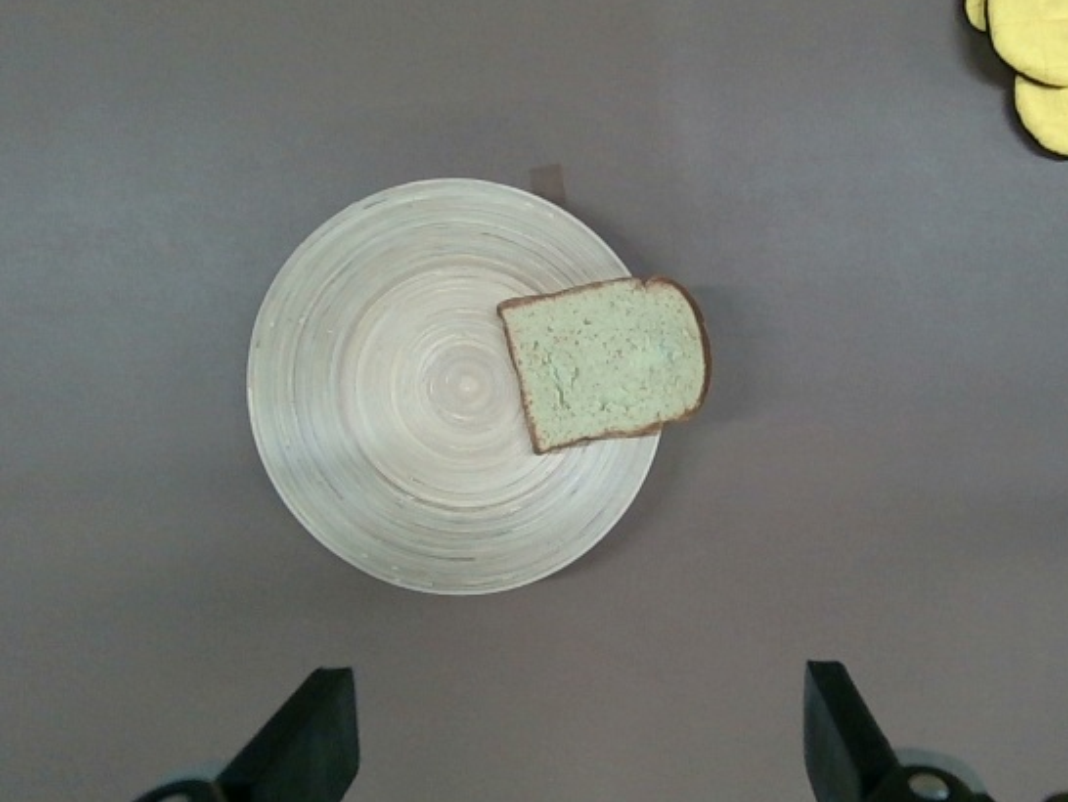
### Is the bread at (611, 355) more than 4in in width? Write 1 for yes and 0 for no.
1

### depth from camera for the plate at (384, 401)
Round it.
57cm

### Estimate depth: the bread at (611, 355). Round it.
53cm

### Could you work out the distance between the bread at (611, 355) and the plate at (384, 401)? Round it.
18cm

